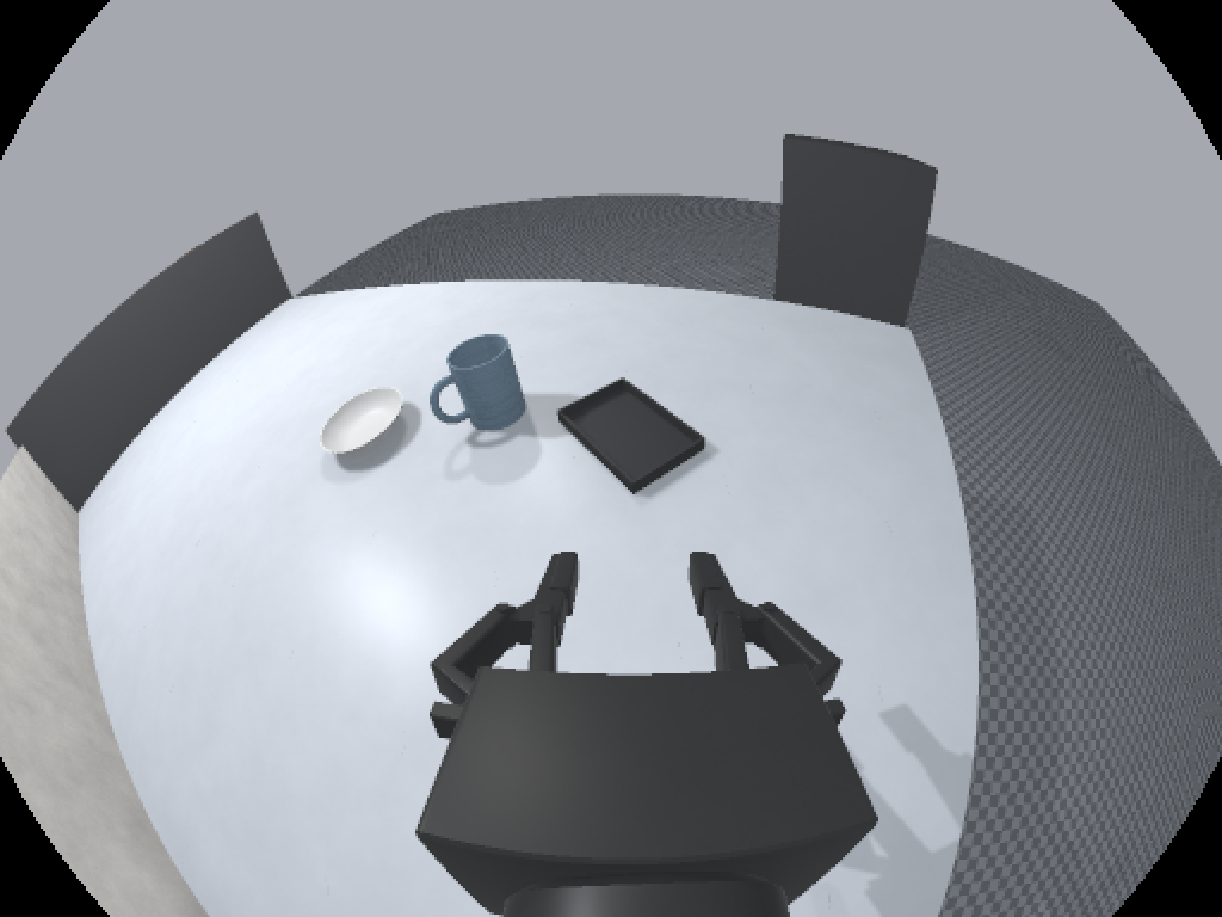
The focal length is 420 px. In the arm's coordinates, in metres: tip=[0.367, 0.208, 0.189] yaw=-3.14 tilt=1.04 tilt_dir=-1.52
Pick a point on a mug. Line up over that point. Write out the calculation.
Mug: at (483, 385)
Going straight down, the gripper lands at: (644, 655)
Gap right in the image ≈ -0.158 m
Gap up in the image ≈ 0.252 m
Image right, in the arm's axes = (cos(yaw), sin(yaw)) = (cos(-3.14), sin(-3.14)) = (-1.000, -0.002)
Image up, in the arm's axes = (-sin(yaw), cos(yaw)) = (0.002, -1.000)
Move = gap right · image right + gap up · image up = -0.158 · (-1.000, -0.002) + 0.252 · (0.002, -1.000) = (0.159, -0.252) m
Target = tip + move = (0.367, 0.208) + (0.159, -0.252) = (0.526, -0.044) m
Distance to move = √(0.159² + (-0.252)²) = 0.298 m
Lined up before the move (within 0.02 m)? 0.298 ≥ 0.02, so no
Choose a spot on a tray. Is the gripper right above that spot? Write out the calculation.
Tray: at (631, 433)
Going straight down, the gripper lands at: (644, 655)
Gap right in the image ≈ -0.008 m
Gap up in the image ≈ 0.230 m
Image right, in the arm's axes = (cos(yaw), sin(yaw)) = (cos(-3.14), sin(-3.14)) = (-1.000, -0.002)
Image up, in the arm's axes = (-sin(yaw), cos(yaw)) = (0.002, -1.000)
Move = gap right · image right + gap up · image up = -0.008 · (-1.000, -0.002) + 0.230 · (0.002, -1.000) = (0.008, -0.230) m
Target = tip + move = (0.367, 0.208) + (0.008, -0.230) = (0.375, -0.022) m
Distance to move = √(0.008² + (-0.230)²) = 0.230 m
Lined up (within 0.02 m)? 0.230 ≥ 0.02, so no
